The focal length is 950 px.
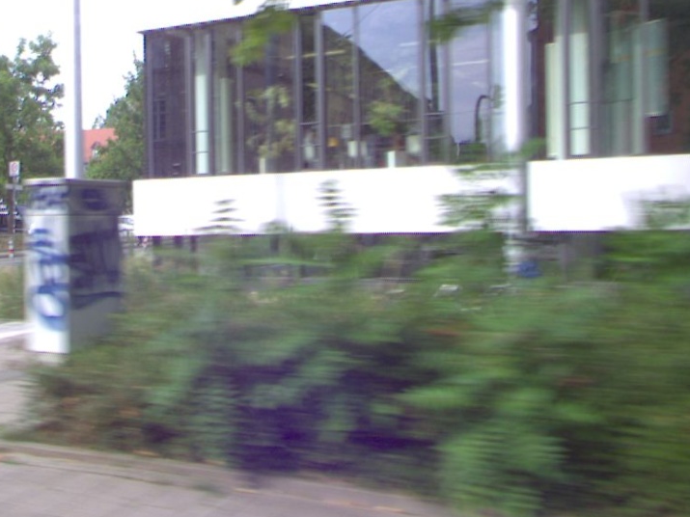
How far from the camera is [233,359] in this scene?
470 centimetres

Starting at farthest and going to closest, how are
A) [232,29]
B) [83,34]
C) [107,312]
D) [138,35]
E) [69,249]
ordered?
1. [232,29]
2. [138,35]
3. [83,34]
4. [107,312]
5. [69,249]

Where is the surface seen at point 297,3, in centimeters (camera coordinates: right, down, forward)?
(-41, -205, 790)

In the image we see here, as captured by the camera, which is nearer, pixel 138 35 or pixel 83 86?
pixel 83 86

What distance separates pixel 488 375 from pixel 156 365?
1923 mm

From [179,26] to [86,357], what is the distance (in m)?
14.6

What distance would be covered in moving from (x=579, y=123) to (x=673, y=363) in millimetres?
13892

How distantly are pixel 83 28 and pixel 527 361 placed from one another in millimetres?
13573

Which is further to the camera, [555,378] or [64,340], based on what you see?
[64,340]

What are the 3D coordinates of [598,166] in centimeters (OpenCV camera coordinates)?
(411, -149, 1674)

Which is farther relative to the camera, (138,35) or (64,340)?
(138,35)

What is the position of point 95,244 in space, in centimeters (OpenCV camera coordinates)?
(-179, -9, 659)

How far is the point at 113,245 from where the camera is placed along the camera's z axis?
678 cm

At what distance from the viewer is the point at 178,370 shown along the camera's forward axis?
494 cm

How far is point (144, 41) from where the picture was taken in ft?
66.0

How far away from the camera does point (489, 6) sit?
20.6 ft

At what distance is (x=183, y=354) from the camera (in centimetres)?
509

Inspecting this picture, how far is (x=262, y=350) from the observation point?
15.4 feet

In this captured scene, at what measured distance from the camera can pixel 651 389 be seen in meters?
4.49

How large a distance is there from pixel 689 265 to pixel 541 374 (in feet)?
5.18

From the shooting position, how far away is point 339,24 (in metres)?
23.1

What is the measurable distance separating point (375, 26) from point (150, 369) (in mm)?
19035

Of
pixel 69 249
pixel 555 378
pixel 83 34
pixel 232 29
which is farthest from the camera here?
pixel 232 29
